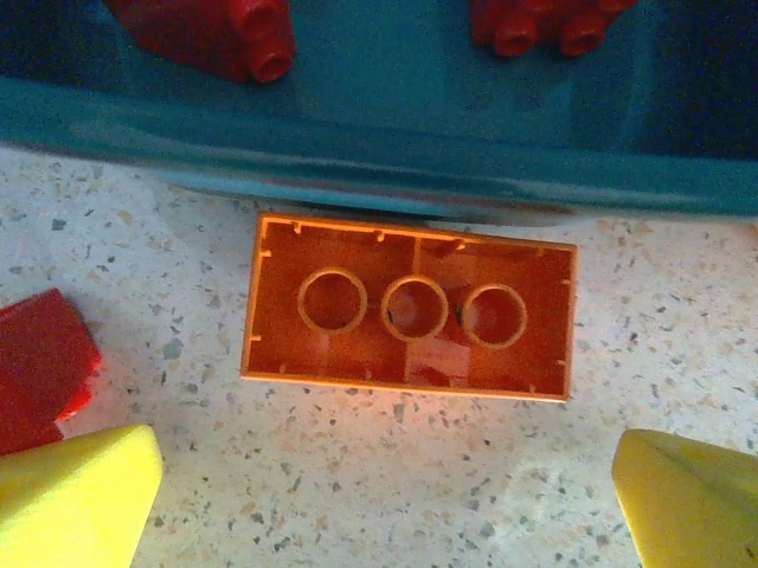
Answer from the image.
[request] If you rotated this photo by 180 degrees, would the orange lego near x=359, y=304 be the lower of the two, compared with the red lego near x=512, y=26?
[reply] no
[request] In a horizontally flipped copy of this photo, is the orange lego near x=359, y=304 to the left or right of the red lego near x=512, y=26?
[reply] right
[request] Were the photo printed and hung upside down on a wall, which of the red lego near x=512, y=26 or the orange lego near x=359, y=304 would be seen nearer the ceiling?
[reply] the orange lego
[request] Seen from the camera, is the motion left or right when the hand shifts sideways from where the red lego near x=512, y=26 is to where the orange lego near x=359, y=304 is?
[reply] left
